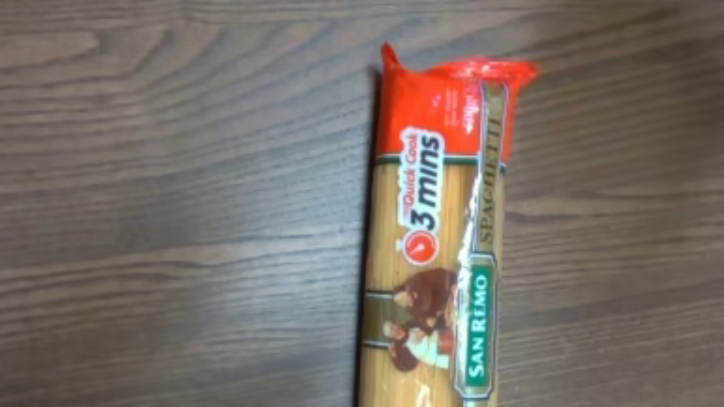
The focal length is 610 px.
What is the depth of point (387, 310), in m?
0.340
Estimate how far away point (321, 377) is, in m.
0.360
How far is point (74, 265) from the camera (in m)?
0.327
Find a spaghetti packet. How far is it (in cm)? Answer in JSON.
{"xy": [434, 252], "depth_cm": 33.7}
